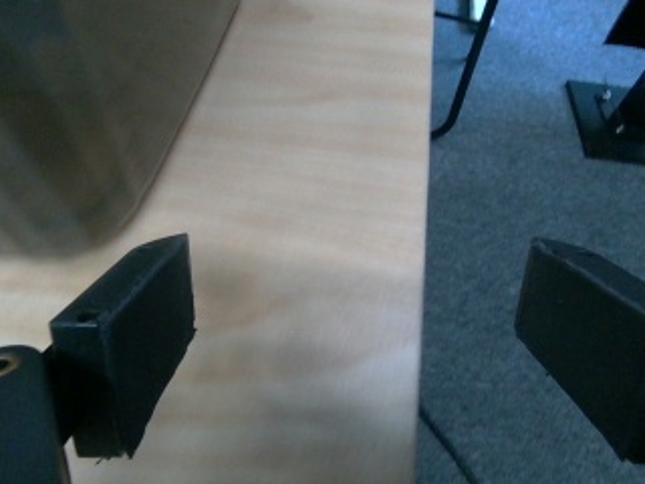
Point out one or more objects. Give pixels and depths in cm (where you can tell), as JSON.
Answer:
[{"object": "thin dark chair leg", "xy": [468, 71], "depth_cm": 102.2}, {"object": "wooden table", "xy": [309, 202], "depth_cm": 15.4}, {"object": "grey carpet", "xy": [531, 172], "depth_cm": 104.4}, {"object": "container", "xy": [37, 122]}]

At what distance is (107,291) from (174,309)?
17 mm

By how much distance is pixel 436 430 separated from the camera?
70.8cm

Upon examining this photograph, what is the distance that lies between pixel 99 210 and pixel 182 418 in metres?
0.07

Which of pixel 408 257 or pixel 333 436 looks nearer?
pixel 333 436

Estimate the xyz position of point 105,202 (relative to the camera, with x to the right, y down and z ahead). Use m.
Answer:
(-0.071, -0.013, 0.141)

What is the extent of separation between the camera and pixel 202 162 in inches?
6.41

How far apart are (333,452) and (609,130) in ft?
4.22

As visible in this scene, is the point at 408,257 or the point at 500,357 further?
the point at 500,357

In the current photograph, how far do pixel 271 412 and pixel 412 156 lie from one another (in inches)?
4.20

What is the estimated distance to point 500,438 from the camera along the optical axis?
28.06 inches

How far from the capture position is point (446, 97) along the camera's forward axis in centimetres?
116.1

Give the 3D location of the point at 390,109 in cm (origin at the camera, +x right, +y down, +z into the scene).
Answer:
(2.8, -5.5, 18.5)

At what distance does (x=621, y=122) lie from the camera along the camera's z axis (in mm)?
1112

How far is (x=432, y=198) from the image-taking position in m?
0.98

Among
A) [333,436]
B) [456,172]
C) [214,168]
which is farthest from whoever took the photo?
[456,172]

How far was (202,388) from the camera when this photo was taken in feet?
0.38

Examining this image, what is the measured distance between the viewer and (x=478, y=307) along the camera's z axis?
0.84 meters
